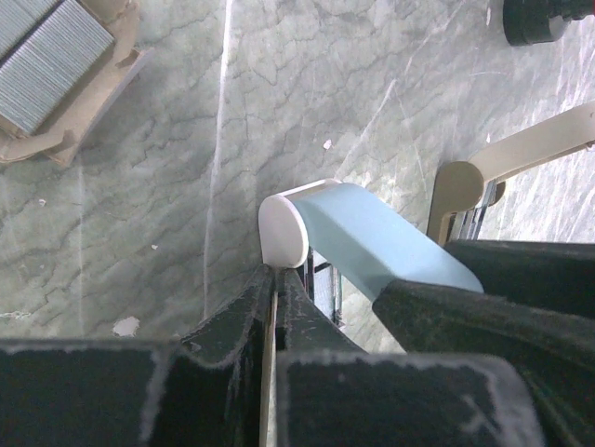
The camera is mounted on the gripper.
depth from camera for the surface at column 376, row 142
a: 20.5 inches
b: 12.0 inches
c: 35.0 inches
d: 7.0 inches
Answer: d
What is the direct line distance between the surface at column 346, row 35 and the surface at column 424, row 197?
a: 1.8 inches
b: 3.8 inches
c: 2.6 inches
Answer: b
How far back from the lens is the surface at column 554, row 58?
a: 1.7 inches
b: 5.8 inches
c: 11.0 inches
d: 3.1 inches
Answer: c
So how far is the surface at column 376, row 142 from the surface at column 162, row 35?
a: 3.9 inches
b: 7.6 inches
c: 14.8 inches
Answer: a
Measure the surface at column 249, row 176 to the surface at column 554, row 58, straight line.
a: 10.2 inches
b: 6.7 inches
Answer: a
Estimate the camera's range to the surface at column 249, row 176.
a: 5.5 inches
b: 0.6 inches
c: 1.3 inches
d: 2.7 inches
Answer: a
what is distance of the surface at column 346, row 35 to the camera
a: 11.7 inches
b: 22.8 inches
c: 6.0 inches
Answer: c
